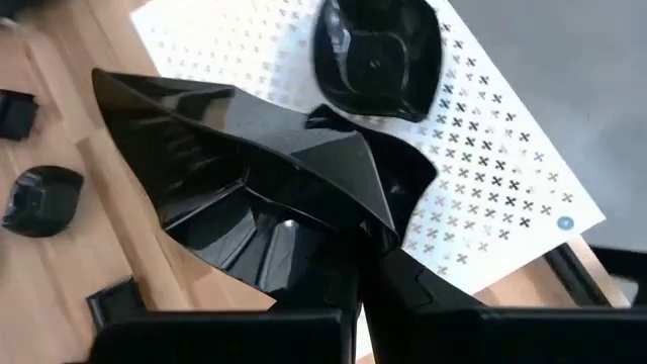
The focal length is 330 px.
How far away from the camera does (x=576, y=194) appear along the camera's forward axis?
210 millimetres

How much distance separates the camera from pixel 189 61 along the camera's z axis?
255 mm

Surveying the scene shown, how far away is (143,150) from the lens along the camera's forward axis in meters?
0.107

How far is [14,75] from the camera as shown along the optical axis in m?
0.437

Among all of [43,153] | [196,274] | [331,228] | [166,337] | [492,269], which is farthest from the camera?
[43,153]

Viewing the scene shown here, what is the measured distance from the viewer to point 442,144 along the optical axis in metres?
0.226

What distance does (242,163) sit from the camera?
10.2 cm

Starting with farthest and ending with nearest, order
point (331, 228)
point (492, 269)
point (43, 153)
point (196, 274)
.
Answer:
point (43, 153) > point (196, 274) > point (492, 269) > point (331, 228)

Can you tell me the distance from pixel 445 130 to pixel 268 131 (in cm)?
15.9

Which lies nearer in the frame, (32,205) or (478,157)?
(478,157)

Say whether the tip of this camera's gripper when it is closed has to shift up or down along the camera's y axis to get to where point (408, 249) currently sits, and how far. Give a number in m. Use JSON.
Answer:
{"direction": "down", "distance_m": 0.027}

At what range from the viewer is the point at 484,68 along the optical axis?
22.7 cm

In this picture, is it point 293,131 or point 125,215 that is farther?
point 125,215

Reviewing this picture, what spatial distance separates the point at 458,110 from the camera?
0.227 m

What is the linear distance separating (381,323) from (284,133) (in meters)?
0.063

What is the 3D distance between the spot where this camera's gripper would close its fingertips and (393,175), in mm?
94

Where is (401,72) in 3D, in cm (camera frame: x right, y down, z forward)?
(4.6, -7.0, 20.8)

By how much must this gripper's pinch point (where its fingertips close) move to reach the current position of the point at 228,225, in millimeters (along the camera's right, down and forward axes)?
(-45, -3, 3)

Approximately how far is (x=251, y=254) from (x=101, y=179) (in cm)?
38.9

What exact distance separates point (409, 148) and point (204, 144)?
0.403 feet

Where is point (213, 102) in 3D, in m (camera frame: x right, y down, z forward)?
(-0.039, -0.027, 0.111)

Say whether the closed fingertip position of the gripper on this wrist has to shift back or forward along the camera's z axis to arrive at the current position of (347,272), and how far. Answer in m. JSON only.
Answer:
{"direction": "back", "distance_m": 0.037}

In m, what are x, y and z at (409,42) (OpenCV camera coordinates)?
(0.052, -0.089, 0.208)

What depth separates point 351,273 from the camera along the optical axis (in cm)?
7.2

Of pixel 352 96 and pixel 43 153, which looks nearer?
pixel 352 96

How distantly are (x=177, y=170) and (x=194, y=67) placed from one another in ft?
0.584

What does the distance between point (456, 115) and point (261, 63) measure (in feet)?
0.487
